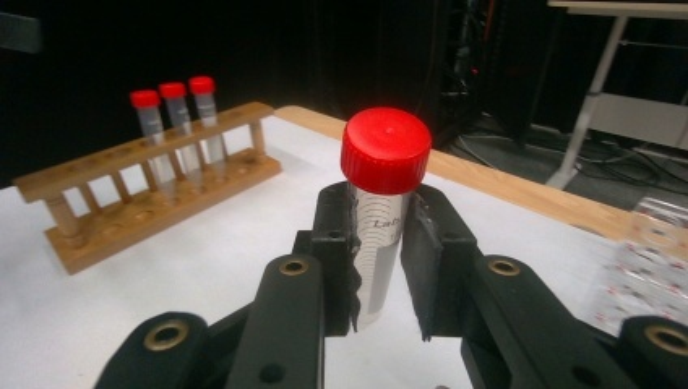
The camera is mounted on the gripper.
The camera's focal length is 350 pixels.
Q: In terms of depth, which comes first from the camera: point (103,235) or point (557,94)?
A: point (103,235)
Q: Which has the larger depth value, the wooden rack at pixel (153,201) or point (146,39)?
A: point (146,39)
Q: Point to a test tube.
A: (383,211)
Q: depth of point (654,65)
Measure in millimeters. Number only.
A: 1457
